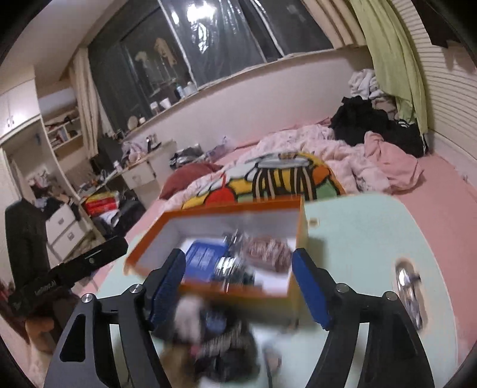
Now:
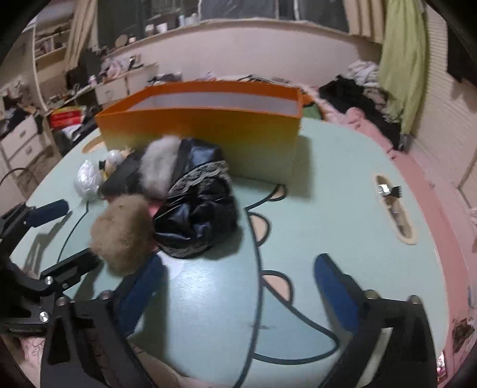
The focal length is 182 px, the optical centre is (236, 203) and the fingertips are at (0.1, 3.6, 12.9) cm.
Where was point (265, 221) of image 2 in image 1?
[277, 356]
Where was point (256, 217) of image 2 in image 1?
[270, 353]
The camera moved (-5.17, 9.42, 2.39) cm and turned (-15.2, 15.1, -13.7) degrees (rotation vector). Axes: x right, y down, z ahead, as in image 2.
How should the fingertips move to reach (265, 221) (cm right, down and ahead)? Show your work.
Match in image 1: (277, 356)
Lens distortion: too large to triangulate
Depth by eye ≈ 13.4 cm
Right of the camera = (x − centre x) × depth / focal length = (265 − 236) × 13.4 / 182 = 2.1 cm
Down from the camera = (y − centre y) × depth / focal length = (221 − 203) × 13.4 / 182 = 1.3 cm
Offset = (right, down, depth) − fingertips = (2.1, 1.3, 13.4) − (0.1, 3.6, 12.9) = (2.0, -2.3, 0.5) cm
Would closing now pinch that exact spot? no
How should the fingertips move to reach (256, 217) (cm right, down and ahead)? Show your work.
Match in image 1: (270, 353)
Lens distortion: too large to triangulate
Depth by eye ≈ 13.7 cm
Right of the camera = (x − centre x) × depth / focal length = (256 − 236) × 13.7 / 182 = 1.5 cm
Down from the camera = (y − centre y) × depth / focal length = (217 − 203) × 13.7 / 182 = 1.1 cm
Offset = (right, down, depth) − fingertips = (1.5, 1.1, 13.7) − (0.1, 3.6, 12.9) = (1.4, -2.5, 0.8) cm
Would closing now pinch that exact spot? no
